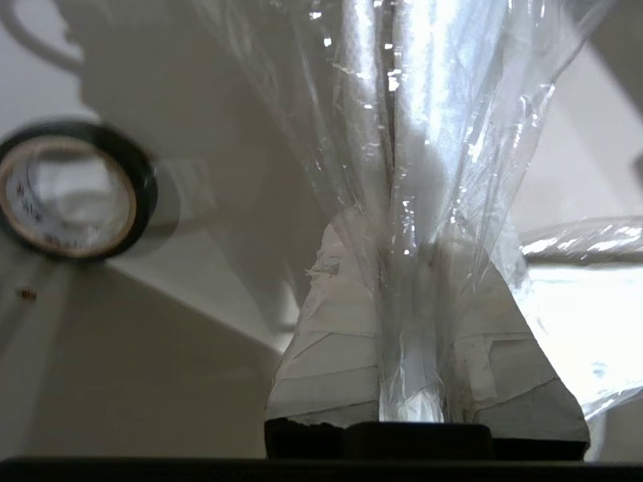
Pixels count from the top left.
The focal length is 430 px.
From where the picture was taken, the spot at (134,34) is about 17.8 centimeters away.
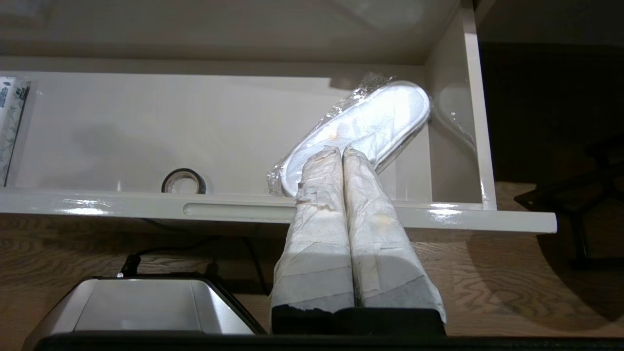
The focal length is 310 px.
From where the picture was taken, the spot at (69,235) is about 86.8 centimeters away.
